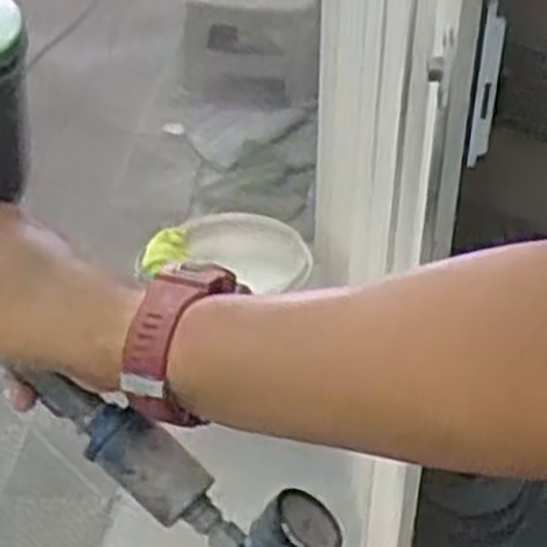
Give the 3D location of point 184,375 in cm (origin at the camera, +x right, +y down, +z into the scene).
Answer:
(-3.8, 4.5, 44.5)

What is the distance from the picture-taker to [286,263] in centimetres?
213.4

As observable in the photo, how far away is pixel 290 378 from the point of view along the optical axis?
16.90 inches

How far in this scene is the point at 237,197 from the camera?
2682 mm

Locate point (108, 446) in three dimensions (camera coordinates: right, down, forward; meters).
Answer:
(-0.078, 0.084, 0.497)

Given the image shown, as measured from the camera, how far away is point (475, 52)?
0.742m

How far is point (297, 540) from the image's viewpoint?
18.46 inches

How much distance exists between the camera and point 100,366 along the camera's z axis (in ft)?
1.541

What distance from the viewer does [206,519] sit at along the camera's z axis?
19.80 inches

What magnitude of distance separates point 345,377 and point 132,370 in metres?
0.098

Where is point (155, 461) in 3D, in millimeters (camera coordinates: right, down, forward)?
(-57, 92, 497)

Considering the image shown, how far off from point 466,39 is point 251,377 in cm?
40.0

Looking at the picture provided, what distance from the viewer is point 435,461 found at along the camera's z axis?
1.385 ft

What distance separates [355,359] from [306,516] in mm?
114

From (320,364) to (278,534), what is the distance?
96mm

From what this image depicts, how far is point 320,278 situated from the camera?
2223mm
